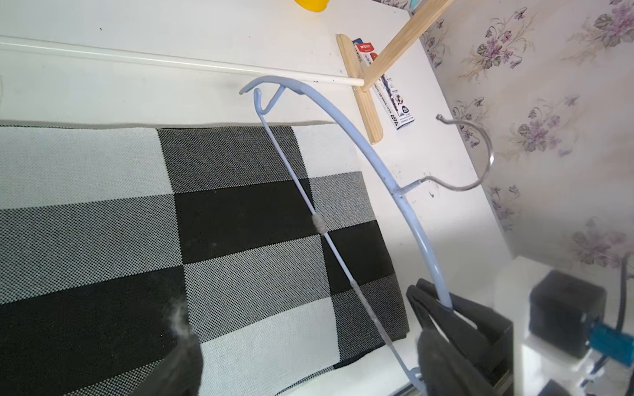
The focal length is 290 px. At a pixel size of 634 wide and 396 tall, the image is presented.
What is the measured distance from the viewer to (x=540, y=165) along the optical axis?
63.1 centimetres

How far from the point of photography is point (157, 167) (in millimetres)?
317

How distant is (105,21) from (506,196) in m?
0.821

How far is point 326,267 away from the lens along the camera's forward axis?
38.1cm

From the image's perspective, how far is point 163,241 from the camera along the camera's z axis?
0.985ft

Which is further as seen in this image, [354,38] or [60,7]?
[354,38]

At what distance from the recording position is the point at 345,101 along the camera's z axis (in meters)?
0.524

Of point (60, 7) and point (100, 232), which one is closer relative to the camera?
point (100, 232)

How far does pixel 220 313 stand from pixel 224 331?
0.016 metres

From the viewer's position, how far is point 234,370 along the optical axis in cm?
30.7

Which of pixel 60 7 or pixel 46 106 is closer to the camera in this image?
pixel 46 106

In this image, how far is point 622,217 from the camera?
0.538 metres

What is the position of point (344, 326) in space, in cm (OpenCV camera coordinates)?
(3.5, 14.9, 37.5)

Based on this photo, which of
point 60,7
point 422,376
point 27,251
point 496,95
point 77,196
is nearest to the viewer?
point 422,376

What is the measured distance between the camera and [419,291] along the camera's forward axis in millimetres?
283

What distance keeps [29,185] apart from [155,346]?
179mm

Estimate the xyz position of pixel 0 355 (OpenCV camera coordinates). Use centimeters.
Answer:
(-23.9, 11.1, 22.3)

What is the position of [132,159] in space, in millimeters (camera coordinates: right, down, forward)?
(-198, -39, 308)

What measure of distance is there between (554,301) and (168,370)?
0.198m

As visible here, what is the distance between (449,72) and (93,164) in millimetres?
807

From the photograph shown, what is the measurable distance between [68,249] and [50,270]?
0.019 meters

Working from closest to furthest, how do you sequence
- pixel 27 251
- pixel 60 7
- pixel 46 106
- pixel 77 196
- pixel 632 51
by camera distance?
pixel 27 251
pixel 77 196
pixel 46 106
pixel 60 7
pixel 632 51

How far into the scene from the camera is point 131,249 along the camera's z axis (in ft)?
0.935
